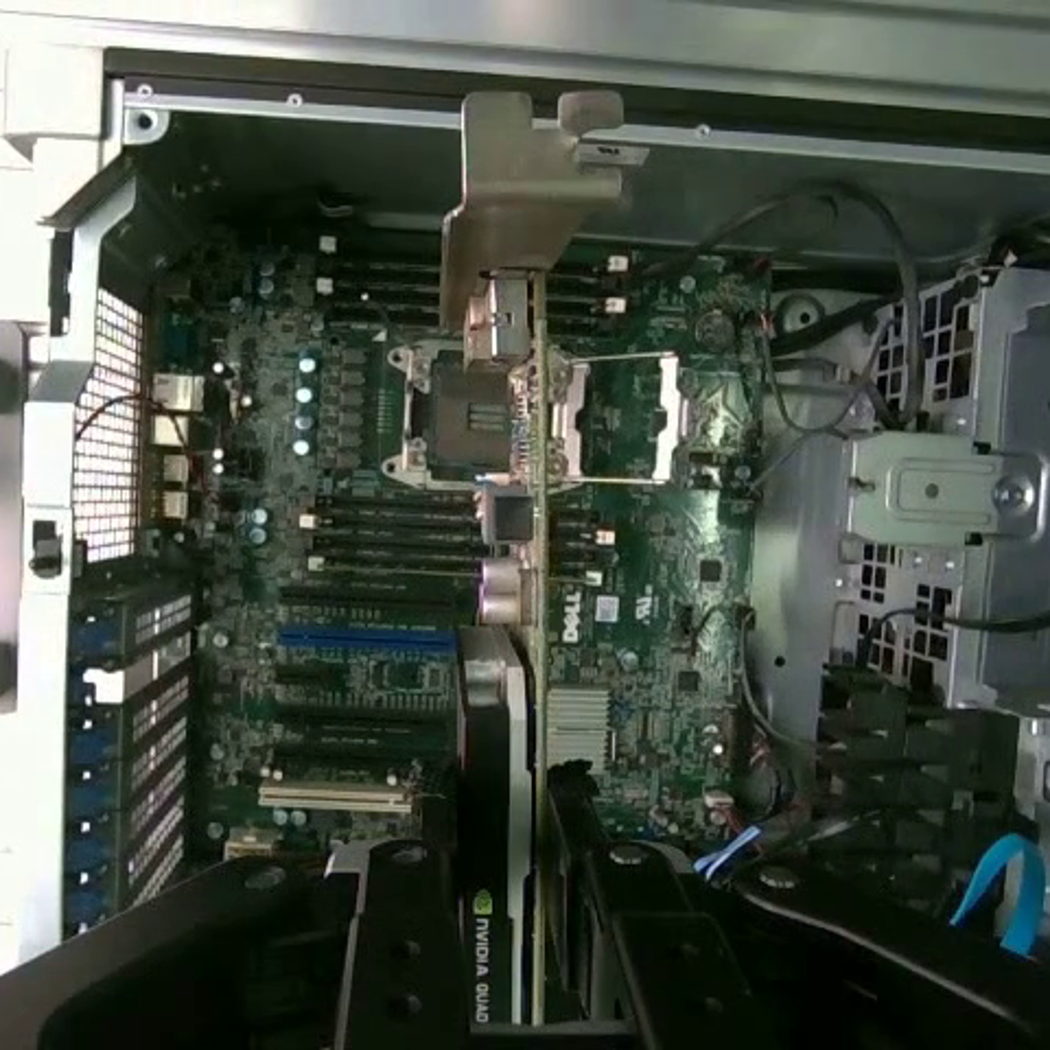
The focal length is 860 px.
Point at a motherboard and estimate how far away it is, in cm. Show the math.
Location: (337, 460)
Edges: (168, 537), (749, 568)
Size in pixels = sqrt((749 - 168)**2 + (568 - 537)**2) = 582 px
Physical size ~ 30.0 cm
Depth = focal length * physical size / size in pixels = 860 * 30.0 / 582 = 44.3 cm
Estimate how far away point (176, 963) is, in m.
0.085
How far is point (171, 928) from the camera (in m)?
0.088
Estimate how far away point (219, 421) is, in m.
0.438
